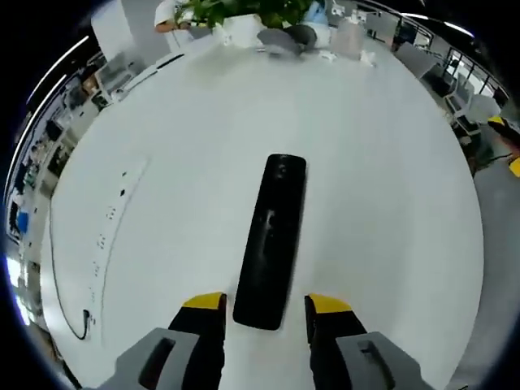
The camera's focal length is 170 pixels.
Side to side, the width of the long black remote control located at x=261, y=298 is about 1.5 inches.
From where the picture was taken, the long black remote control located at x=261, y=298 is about 4.6 inches away.
